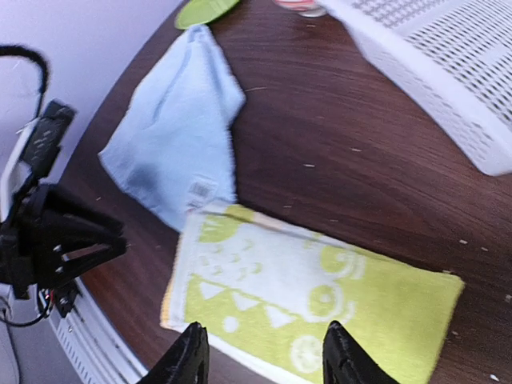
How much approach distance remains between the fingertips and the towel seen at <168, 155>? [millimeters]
224 millimeters
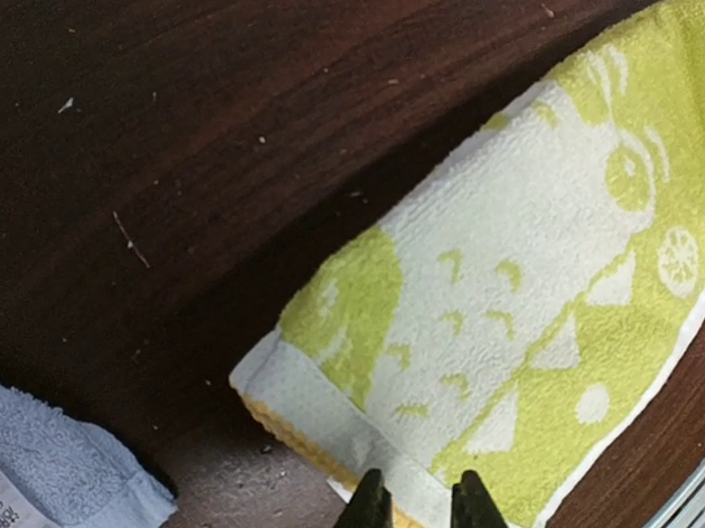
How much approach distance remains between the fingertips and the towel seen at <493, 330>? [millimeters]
41 millimeters
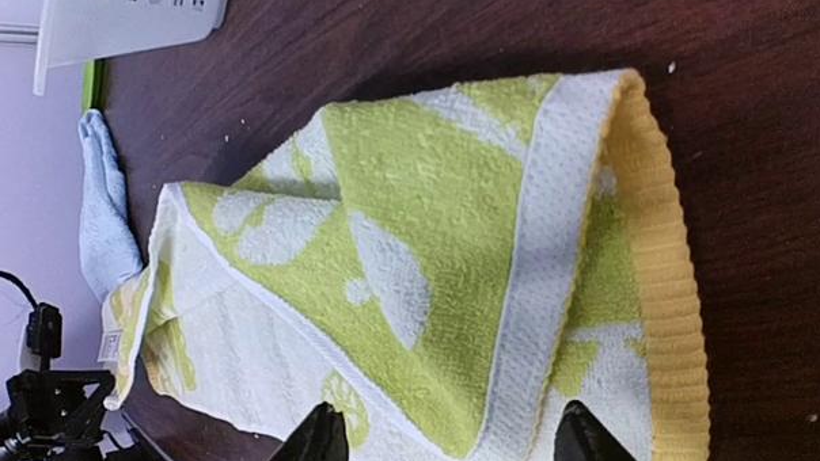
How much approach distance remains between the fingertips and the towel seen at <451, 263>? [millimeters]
32 millimeters
